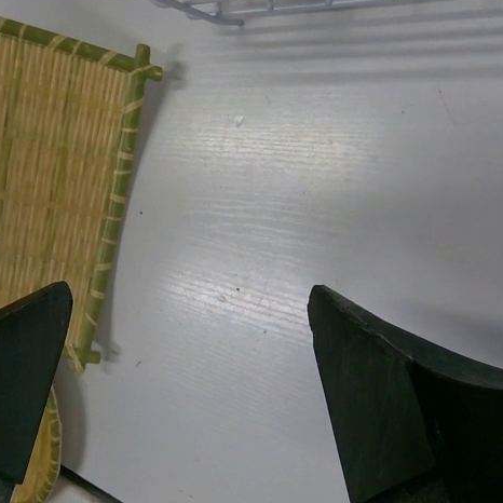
From the end effector fingertips to the rack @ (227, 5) it is 188 mm.
